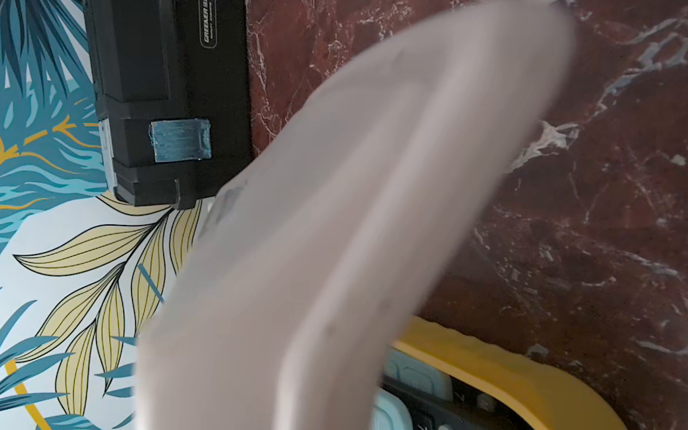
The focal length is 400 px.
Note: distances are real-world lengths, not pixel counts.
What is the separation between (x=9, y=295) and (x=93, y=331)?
0.494ft

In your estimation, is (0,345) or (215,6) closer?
(215,6)

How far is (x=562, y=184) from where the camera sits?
0.243 m

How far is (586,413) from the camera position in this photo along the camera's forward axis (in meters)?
0.216

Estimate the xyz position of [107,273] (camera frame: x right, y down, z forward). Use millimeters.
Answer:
(-430, 98, 649)

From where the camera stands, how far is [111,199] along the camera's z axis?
2.102 feet

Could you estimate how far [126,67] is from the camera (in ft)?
1.380

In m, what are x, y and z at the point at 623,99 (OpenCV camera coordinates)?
(0.126, -0.050, 0.219)

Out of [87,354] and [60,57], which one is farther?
[87,354]

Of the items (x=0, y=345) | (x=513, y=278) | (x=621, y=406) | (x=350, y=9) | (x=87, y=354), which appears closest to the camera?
(x=621, y=406)

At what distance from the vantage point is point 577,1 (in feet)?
0.749

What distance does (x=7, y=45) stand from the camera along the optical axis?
52.5 cm

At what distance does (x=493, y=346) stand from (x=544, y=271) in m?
0.055

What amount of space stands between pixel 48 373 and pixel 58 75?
480 mm

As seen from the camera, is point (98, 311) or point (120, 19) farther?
point (98, 311)

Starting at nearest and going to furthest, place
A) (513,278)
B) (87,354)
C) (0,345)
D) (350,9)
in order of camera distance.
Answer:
1. (513,278)
2. (350,9)
3. (0,345)
4. (87,354)

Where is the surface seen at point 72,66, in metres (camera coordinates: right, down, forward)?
(-0.442, -0.228, 0.582)

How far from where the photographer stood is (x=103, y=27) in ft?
1.361

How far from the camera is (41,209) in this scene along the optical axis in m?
0.573

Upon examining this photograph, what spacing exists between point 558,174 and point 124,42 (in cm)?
43.1

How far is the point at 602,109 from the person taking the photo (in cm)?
22.6

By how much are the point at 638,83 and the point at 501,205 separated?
8.4 cm

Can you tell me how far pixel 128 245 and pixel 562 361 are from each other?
0.663 m
